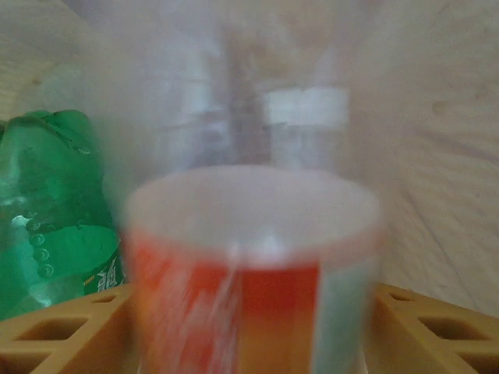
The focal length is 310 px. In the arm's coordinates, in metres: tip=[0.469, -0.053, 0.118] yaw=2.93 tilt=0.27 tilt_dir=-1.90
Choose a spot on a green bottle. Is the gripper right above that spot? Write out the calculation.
Green bottle: pixel (54, 218)
Going straight down, the gripper lands at: (252, 298)
Offset right in the picture ~ -0.085 m
Offset up in the picture ~ 0.012 m
Picture right, in the arm's axes = (cos(yaw), sin(yaw)) = (cos(2.93), sin(2.93)) = (-0.978, 0.210)
Picture up, in the arm's axes = (-sin(yaw), cos(yaw)) = (-0.210, -0.978)
Move = offset right * picture right + offset up * picture up = -0.085 * (-0.978, 0.210) + 0.012 * (-0.210, -0.978) = (0.081, -0.030) m
Goal = tip + move = (0.469, -0.053) + (0.081, -0.030) = (0.550, -0.083) m
Distance to move = sqrt(0.081**2 + (-0.030)**2) = 0.086 m
Lined up (within 0.02 m)? 0.086 >= 0.02, so no
